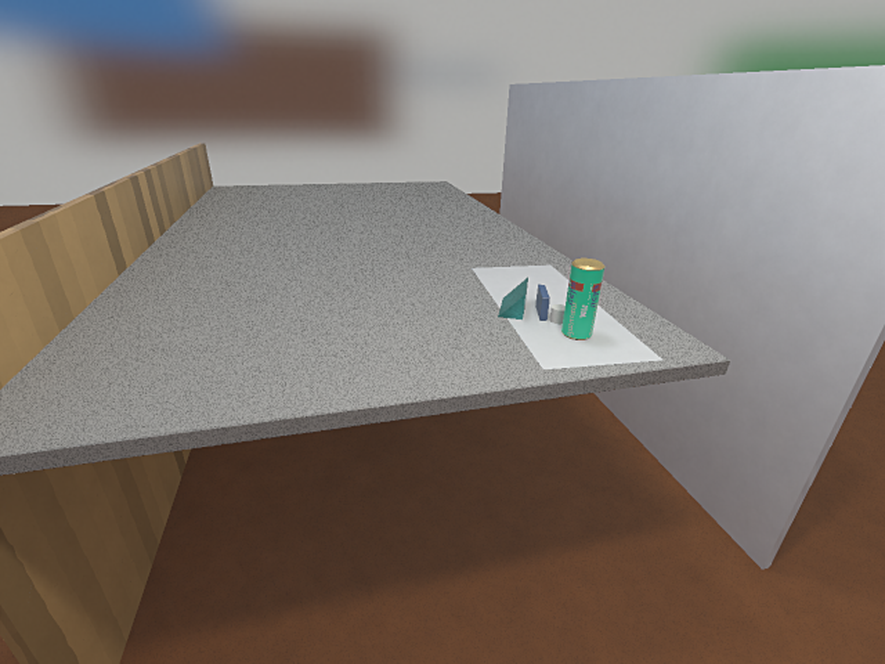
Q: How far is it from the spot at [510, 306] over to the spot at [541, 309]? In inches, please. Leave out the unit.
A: 2.2
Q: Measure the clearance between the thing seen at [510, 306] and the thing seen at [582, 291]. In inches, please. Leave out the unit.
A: 3.1
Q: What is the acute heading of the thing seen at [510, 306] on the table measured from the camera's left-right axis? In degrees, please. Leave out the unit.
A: 77
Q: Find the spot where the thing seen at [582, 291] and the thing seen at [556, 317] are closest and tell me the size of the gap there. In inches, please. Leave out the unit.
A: 0.7
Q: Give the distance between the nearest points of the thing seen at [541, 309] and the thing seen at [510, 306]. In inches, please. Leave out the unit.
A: 0.8
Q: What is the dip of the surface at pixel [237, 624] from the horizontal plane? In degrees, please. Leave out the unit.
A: 0
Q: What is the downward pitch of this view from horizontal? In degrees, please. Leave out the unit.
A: 27
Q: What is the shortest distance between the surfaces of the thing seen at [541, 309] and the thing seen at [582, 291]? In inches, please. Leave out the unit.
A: 1.6
